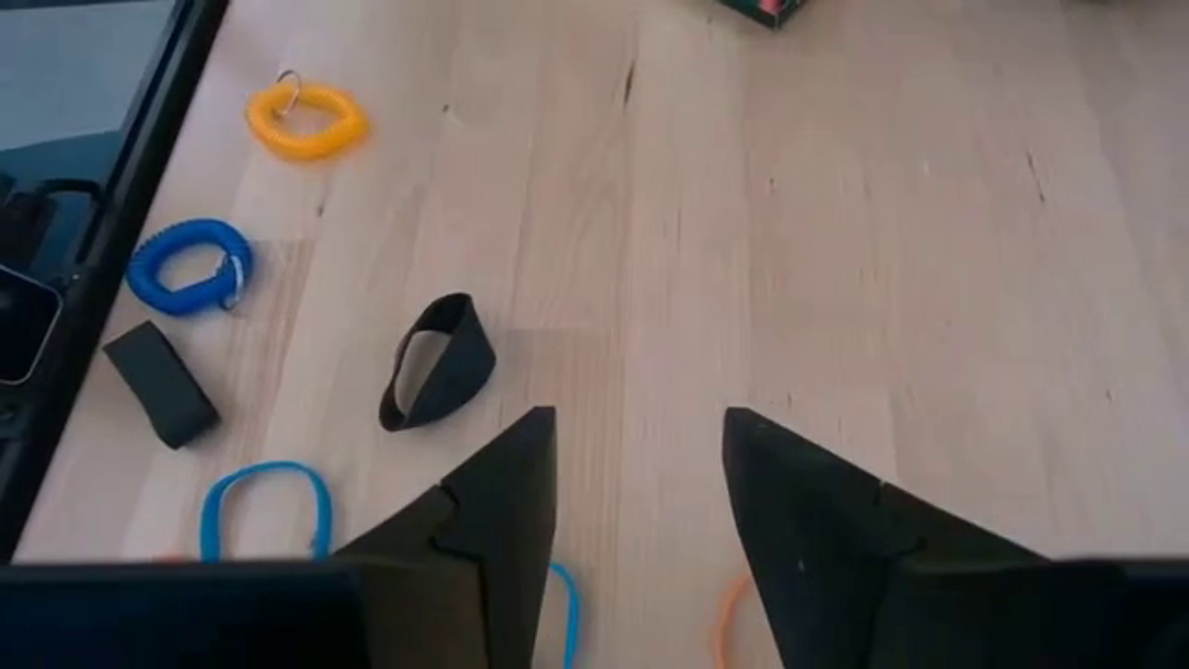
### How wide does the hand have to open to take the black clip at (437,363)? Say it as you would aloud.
Five centimetres.

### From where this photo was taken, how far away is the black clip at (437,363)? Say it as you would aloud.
Twenty-two centimetres.

